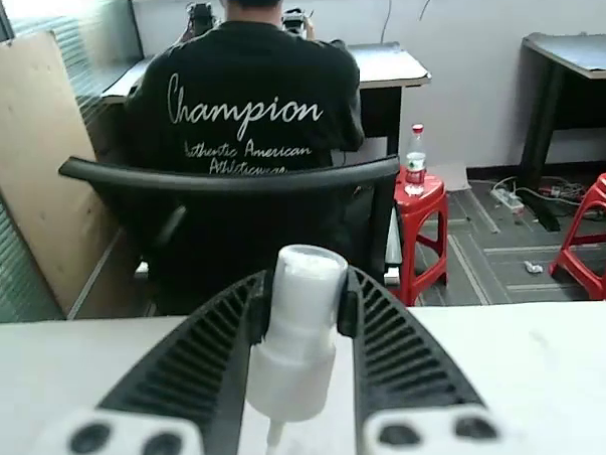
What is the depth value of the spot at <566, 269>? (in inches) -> 71.9
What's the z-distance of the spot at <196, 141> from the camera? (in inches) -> 36.7
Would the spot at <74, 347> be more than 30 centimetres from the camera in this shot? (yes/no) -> Yes
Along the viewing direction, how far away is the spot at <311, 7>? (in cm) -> 211.3
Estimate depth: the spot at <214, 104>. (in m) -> 0.904
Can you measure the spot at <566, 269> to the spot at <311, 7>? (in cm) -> 160.1
